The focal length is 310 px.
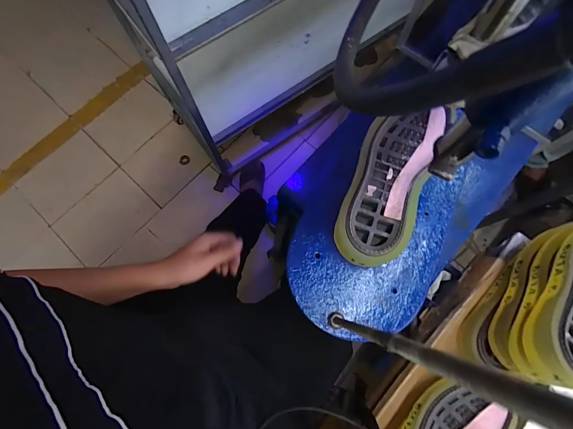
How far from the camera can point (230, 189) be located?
4.504 feet

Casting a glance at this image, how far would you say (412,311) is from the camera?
408 mm

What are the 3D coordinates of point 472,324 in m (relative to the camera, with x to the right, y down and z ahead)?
(0.313, 0.186, 0.517)

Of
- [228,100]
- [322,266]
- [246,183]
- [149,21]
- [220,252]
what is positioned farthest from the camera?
[246,183]

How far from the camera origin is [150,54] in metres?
1.12

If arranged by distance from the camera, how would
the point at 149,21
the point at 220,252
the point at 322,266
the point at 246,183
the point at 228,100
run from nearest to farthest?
the point at 322,266, the point at 220,252, the point at 149,21, the point at 228,100, the point at 246,183

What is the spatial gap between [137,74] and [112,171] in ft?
1.56

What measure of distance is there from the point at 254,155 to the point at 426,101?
1216 mm

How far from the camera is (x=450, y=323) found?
53.2 cm

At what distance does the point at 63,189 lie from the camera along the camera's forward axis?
54.76 inches

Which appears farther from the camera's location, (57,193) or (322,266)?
(57,193)

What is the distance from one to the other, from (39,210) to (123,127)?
511 mm

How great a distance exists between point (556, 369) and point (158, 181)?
1.45 metres

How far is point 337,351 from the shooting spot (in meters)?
0.56

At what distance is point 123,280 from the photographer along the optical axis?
46.4cm

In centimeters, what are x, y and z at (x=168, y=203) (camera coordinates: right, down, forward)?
(-54.1, -5.0, 140.2)

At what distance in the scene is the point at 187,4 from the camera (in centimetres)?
118.9

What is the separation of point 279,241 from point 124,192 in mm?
783

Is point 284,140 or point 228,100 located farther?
point 284,140

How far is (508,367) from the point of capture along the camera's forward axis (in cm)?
45.7

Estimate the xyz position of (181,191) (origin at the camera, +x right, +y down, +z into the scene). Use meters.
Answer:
(-0.480, -0.107, 1.405)

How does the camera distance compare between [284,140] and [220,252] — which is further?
[284,140]

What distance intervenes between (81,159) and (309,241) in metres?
1.42
